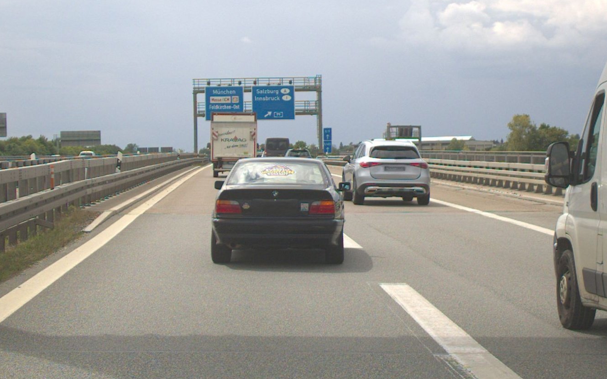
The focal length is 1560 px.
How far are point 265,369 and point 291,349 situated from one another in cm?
104

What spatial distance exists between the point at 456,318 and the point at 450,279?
4003mm

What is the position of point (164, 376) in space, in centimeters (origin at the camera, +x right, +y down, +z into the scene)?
(-92, 123, 1033)

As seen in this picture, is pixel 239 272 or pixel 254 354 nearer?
pixel 254 354

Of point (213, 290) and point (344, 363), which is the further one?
point (213, 290)

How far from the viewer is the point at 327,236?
59.0 feet

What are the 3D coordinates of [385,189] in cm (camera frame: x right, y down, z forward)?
(199, 0, 3782)

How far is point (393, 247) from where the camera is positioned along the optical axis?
23.4m

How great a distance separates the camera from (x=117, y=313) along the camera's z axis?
553 inches

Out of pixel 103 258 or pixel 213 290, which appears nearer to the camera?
pixel 213 290

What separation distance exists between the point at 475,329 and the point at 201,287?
437cm

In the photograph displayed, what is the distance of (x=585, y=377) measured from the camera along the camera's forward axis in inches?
413

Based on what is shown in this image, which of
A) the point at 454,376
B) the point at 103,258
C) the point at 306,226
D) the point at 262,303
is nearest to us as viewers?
the point at 454,376

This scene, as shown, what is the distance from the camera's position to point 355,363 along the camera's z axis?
11.1m

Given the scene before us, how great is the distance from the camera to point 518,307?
15.0m

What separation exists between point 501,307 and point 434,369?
4.27 meters

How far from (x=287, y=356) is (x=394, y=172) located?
26.5 metres

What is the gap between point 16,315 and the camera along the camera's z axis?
13789mm

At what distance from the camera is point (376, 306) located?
14890 mm

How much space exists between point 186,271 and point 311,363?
801 centimetres

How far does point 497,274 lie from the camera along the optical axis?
60.8ft

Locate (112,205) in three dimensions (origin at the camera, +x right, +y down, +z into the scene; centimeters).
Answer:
(-439, 36, 3597)

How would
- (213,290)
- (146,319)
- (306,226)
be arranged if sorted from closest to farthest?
1. (146,319)
2. (213,290)
3. (306,226)
